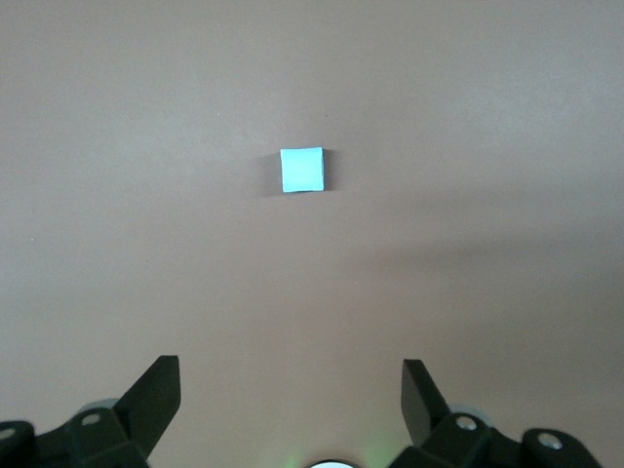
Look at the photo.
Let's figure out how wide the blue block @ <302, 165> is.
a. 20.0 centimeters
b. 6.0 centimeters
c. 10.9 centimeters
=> b
